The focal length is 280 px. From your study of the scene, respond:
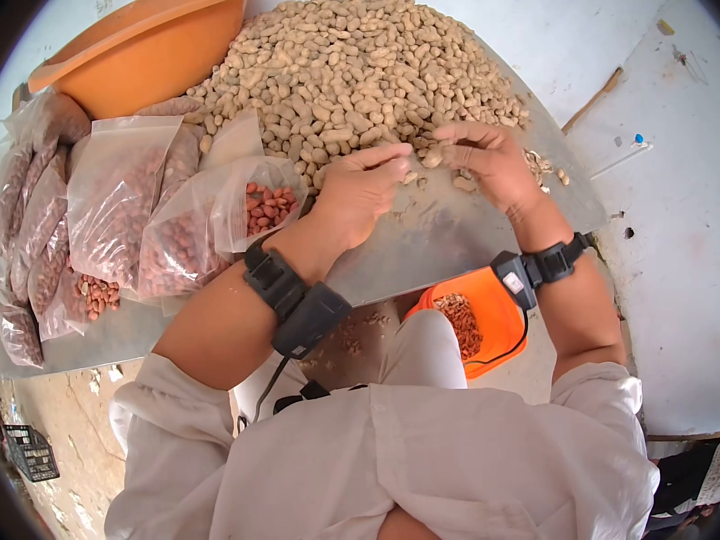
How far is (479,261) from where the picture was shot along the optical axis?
33.5 centimetres

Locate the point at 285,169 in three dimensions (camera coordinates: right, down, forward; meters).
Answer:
(-0.089, -0.118, 0.303)

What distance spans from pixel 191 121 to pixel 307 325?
338 mm

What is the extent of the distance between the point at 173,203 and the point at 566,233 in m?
0.397

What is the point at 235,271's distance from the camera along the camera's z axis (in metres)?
0.224

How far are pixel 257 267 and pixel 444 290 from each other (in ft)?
2.963

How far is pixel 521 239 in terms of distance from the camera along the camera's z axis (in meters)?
0.266

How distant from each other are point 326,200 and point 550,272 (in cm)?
23.7

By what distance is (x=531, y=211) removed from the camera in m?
0.234

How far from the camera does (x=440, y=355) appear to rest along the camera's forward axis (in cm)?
55.4

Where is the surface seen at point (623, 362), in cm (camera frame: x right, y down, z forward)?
(29.3, 10.6, 18.7)

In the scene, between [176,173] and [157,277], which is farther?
[176,173]

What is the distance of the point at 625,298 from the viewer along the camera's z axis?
1.253 metres

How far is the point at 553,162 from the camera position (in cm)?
41.2

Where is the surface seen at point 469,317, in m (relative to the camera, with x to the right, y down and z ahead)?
(0.427, 0.189, 1.012)

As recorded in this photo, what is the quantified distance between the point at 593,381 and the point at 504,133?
268 mm

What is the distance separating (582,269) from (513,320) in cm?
74.0

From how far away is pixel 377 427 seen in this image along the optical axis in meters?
0.209

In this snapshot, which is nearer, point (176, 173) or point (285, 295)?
point (285, 295)

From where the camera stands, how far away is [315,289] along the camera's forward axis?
219 millimetres
